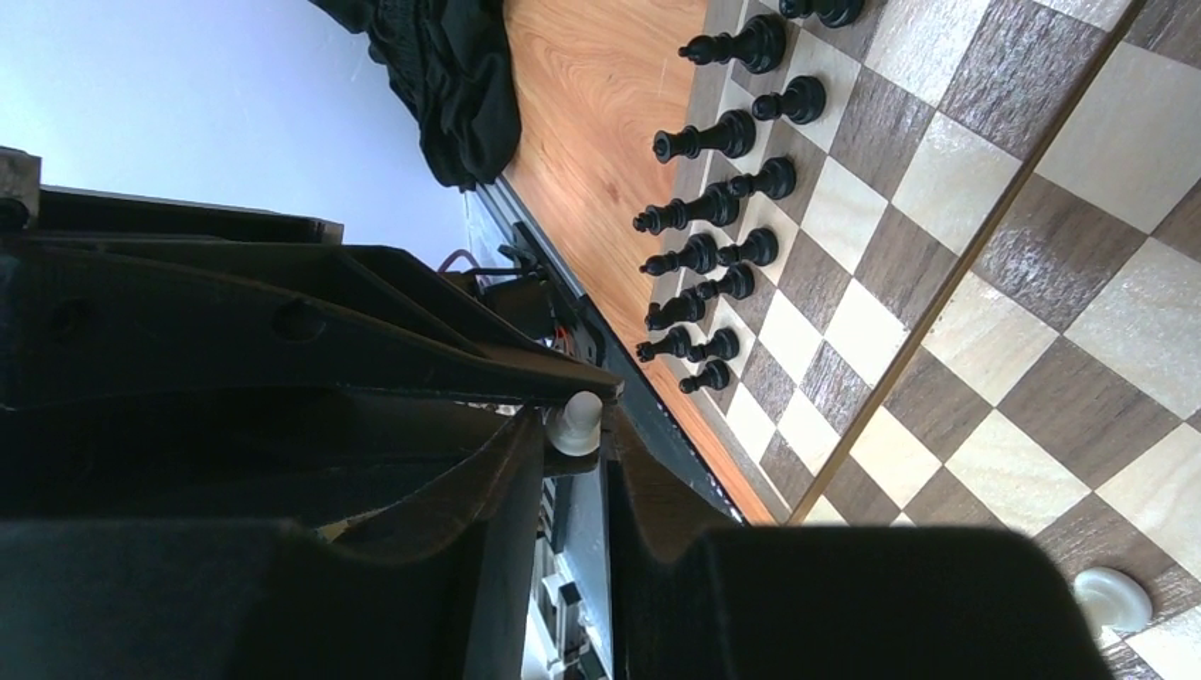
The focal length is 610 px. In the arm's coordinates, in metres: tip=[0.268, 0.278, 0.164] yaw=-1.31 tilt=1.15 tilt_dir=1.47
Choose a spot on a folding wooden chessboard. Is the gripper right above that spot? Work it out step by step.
Folding wooden chessboard: pixel (965, 388)
Spot straight below the gripper: (570, 416)
Gap right in the picture ≈ 0.022 m
Gap up in the picture ≈ -0.013 m (as if seen from straight overhead; perspective puts the point's pixel above the landing spot)
Picture right, in the arm's axes = (cos(yaw), sin(yaw)) = (cos(-1.31), sin(-1.31)) = (0.258, -0.966)
Picture up, in the arm's axes = (-sin(yaw), cos(yaw)) = (0.966, 0.258)
Move = gap right × picture right + gap up × picture up = 0.022 × (0.258, -0.966) + (-0.013) × (0.966, 0.258) = (-0.007, -0.025) m
New position = tip + move = (0.268, 0.278) + (-0.007, -0.025) = (0.261, 0.253) m
Length of the move = √((-0.007)² + (-0.025)²) = 0.026 m
Lined up (within 0.02 m)? 0.026 ≥ 0.02, so no
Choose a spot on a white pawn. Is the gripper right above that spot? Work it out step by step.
White pawn: pixel (1115, 602)
Spot straight below the gripper: (570, 416)
Gap right in the picture ≈ 0.077 m
Gap up in the picture ≈ -0.043 m
Picture right, in the arm's axes = (cos(yaw), sin(yaw)) = (cos(-1.31), sin(-1.31)) = (0.258, -0.966)
Picture up, in the arm's axes = (-sin(yaw), cos(yaw)) = (0.966, 0.258)
Move = gap right × picture right + gap up × picture up = 0.077 × (0.258, -0.966) + (-0.043) × (0.966, 0.258) = (-0.022, -0.085) m
New position = tip + move = (0.268, 0.278) + (-0.022, -0.085) = (0.246, 0.193) m
Length of the move = √((-0.022)² + (-0.085)²) = 0.088 m
Lined up (within 0.02 m)? 0.088 ≥ 0.02, so no
